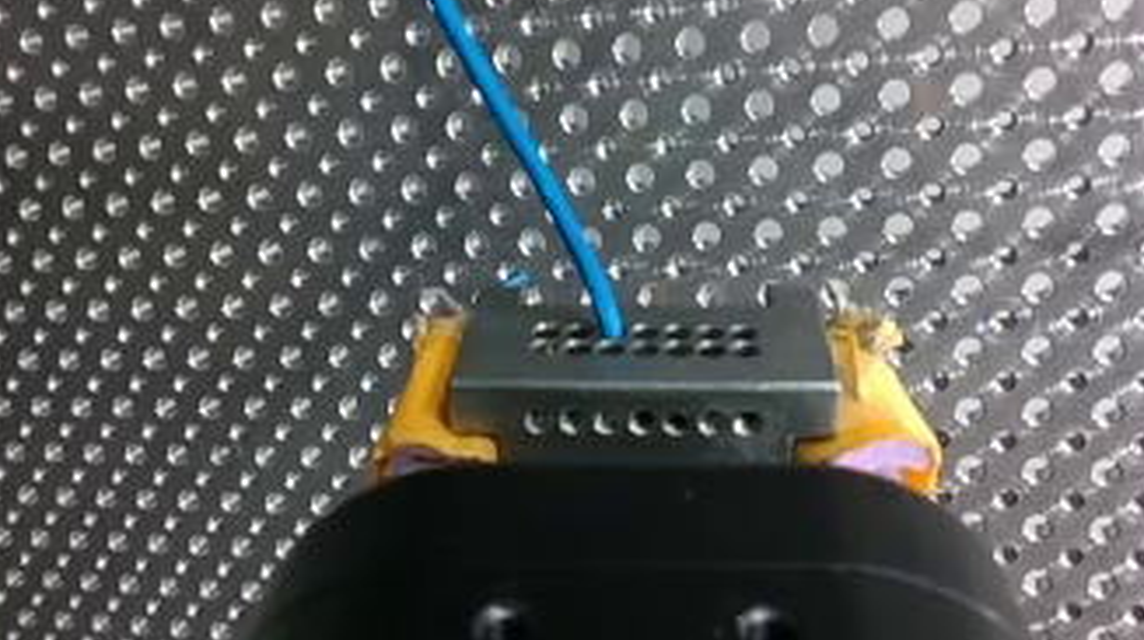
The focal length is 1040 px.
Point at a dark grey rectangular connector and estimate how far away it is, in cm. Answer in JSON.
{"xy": [711, 389], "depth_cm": 11.5}
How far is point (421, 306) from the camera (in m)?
0.37
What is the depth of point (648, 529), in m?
0.08
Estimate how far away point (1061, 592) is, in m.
0.34
